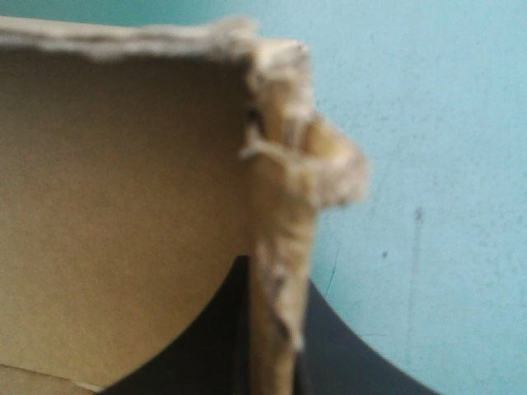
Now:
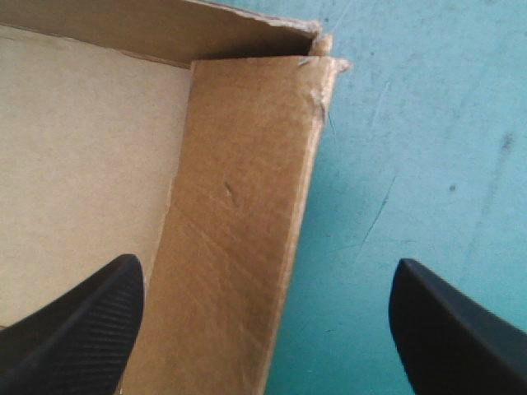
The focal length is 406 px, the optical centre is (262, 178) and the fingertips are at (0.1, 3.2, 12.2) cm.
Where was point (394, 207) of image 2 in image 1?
[342, 274]
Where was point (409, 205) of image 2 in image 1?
[352, 272]
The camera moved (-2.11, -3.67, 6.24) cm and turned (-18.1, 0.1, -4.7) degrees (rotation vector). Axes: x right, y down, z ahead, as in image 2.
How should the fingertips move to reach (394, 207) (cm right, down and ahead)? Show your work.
In image 1: (342, 274)
Lens distortion: small
With the camera's turn undone = (342, 274) rotated by (18.1, -0.1, 4.7) degrees = (336, 150)
Disparity in x = 336 − 394 = -58 px
Pixels from centre = 336 − 262 = 74 px
Depth = (focal length × move right − pixels from centre × move ahead) ÷ disparity = (406 × (-2.11) − 74 × 6.24) ÷ (-58) = (-856.66 − 461.76) ÷ (-58) = -1318.42 ÷ (-58) = 22.7 cm
Right of the camera = (x − centre x) × depth ÷ focal length = (394 − 262) × 22.7 ÷ 406 = 7.4 cm
Down from the camera = (y − centre y) × depth ÷ focal length = (207 − 178) × 22.7 ÷ 406 = 1.6 cm
Offset = (right, down, depth) − fingertips = (7.4, 1.6, 22.7) − (0.1, 3.2, 12.2) = (7.3, -1.6, 10.5) cm
Is that point where the fingertips would close? no
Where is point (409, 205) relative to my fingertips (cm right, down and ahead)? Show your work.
In image 1: (352, 272)
Lens distortion: small
With the camera's turn undone = (352, 272) rotated by (18.1, -0.1, 4.7) degrees = (346, 149)
Disparity in x = 346 − 409 = -63 px
Pixels from centre = 346 − 262 = 84 px
Depth = (focal length × move right − pixels from centre × move ahead) ÷ disparity = (406 × (-2.11) − 84 × 6.24) ÷ (-63) = (-856.66 − 524.16) ÷ (-63) = -1380.82 ÷ (-63) = 21.9 cm
Right of the camera = (x − centre x) × depth ÷ focal length = (409 − 262) × 21.9 ÷ 406 = 7.9 cm
Down from the camera = (y − centre y) × depth ÷ focal length = (205 − 178) × 21.9 ÷ 406 = 1.5 cm
Offset = (right, down, depth) − fingertips = (7.9, 1.5, 21.9) − (0.1, 3.2, 12.2) = (7.8, -1.7, 9.7) cm
Is that point where the fingertips would close? no
